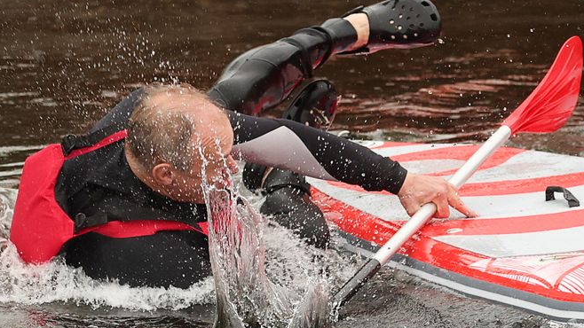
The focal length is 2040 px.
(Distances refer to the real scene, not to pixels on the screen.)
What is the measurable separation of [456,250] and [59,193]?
4.01 ft

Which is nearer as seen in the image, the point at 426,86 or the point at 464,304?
the point at 464,304

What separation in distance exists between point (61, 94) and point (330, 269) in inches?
237

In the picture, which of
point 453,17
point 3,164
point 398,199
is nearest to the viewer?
point 398,199

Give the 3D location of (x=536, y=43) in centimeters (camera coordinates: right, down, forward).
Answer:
(176, -87, 1473)

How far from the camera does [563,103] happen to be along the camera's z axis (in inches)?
306

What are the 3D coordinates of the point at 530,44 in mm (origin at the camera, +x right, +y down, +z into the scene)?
(1711, -857, 14684)

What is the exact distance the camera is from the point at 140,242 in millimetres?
5833

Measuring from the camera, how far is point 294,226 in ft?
22.2

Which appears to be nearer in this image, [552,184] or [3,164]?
[552,184]

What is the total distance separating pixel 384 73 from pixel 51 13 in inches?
211

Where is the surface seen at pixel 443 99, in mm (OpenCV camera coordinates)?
(892, -379, 12053)

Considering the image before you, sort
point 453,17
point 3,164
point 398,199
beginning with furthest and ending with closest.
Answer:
point 453,17, point 3,164, point 398,199

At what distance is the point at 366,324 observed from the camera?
582cm

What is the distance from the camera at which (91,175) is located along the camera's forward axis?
5883 millimetres

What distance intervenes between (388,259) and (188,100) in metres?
0.88

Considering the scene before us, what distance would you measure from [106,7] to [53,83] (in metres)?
5.75

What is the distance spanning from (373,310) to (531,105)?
1.73 metres

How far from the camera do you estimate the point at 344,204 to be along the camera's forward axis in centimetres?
730

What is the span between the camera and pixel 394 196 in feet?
23.9

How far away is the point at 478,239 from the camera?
6.27 meters

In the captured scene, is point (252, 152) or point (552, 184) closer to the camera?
point (252, 152)

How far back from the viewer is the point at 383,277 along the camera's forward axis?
6466 mm
